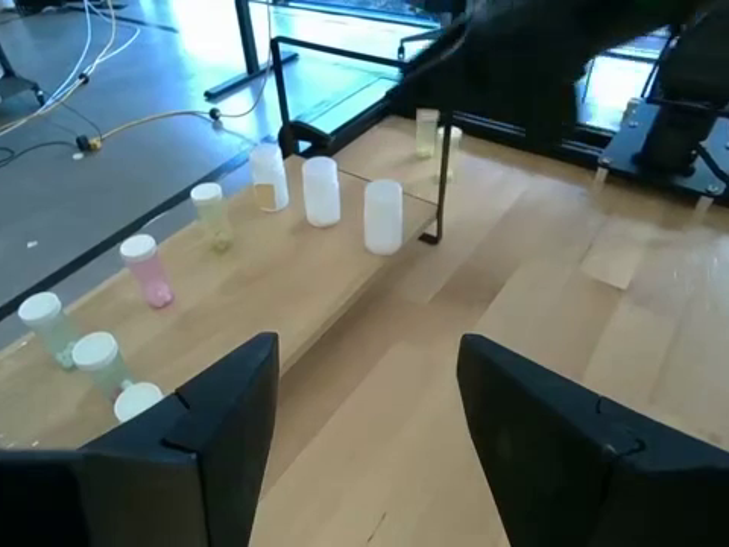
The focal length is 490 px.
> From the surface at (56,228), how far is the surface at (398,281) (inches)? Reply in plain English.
Measured in 3D, the distance from the surface at (56,228) to the surface at (398,281) is 78.8 inches.
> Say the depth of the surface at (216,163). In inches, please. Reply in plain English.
The estimated depth of the surface at (216,163) from the camera is 91.0 inches.
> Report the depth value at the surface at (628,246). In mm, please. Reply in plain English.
The camera is separated from the surface at (628,246) by 523 millimeters.
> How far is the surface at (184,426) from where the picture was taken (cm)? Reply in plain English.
In camera coordinates, the surface at (184,426) has a depth of 6.4 centimeters.
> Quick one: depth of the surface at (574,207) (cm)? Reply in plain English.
From the viewpoint of this photo, the surface at (574,207) is 57.5 centimeters away.
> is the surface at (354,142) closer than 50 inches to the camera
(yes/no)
yes
